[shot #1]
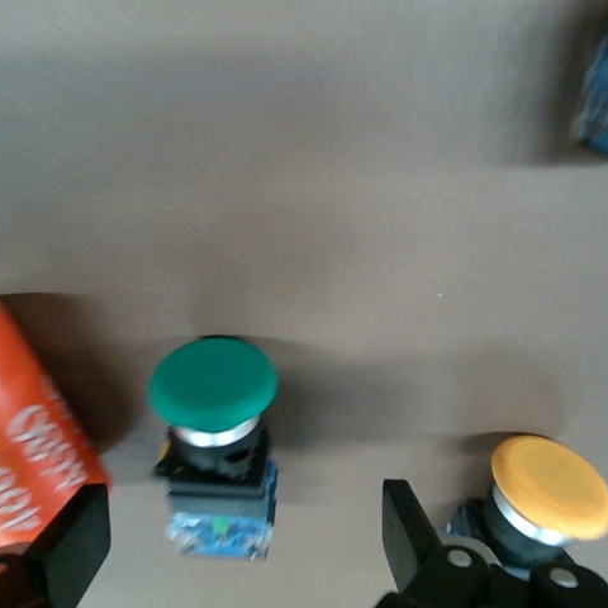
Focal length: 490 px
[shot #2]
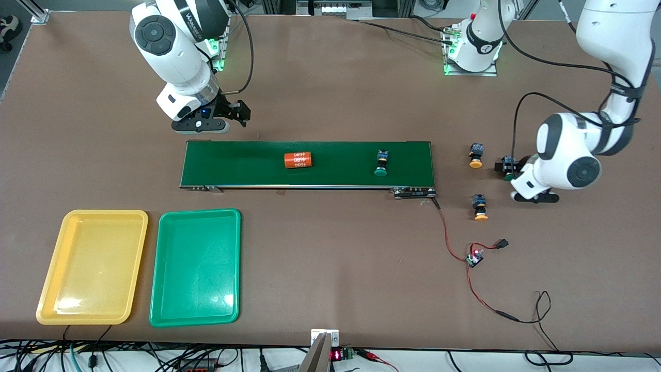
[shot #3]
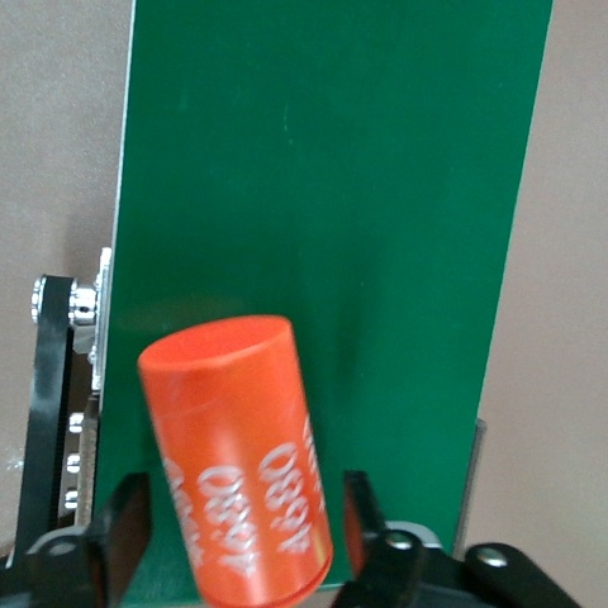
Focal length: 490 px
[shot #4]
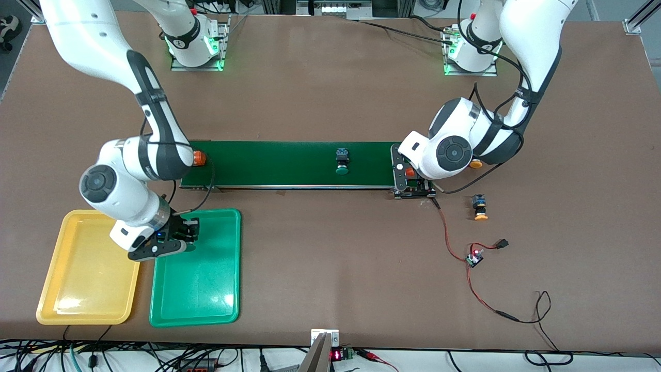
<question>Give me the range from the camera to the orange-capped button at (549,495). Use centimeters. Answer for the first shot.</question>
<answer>about 15.8cm</answer>
